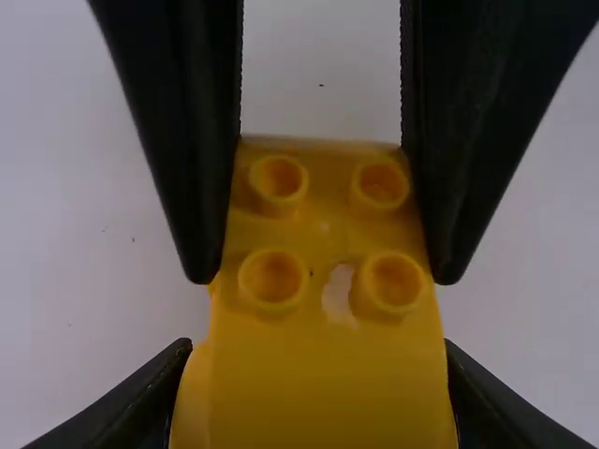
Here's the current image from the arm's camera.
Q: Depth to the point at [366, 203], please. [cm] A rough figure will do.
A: 6 cm
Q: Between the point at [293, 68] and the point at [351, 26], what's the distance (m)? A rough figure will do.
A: 0.04 m
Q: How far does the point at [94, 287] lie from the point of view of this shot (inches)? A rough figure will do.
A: 4 in
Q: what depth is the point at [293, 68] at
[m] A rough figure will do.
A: 0.17 m
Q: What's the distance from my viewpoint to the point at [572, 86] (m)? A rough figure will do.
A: 0.17 m
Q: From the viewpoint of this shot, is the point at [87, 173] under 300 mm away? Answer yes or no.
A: yes
